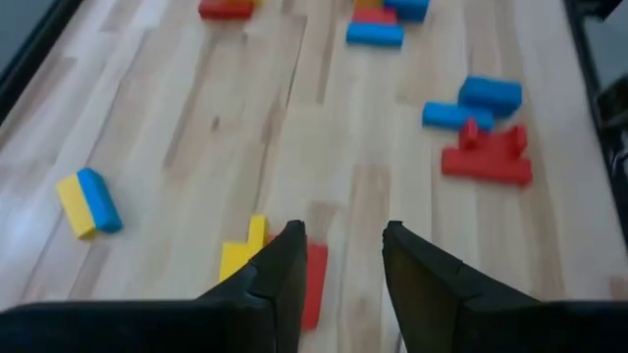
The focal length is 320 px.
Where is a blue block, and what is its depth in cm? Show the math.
Position in the image: (494, 94)
Opposite edges: (489, 109), (493, 79)
Apparent size = √((493 − 489)² + (109 − 79)²) = 30 px
Actual size ≈ 3.6 cm
Distance = focal length × actual size / apparent size = 320 × 3.6 / 30 = 38.4 cm
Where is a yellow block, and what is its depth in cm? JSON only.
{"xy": [69, 186], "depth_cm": 34.1}
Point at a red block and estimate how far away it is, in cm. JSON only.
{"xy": [485, 158], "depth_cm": 34.2}
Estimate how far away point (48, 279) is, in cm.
32.0
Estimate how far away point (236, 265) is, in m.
0.302
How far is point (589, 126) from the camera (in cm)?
36.8
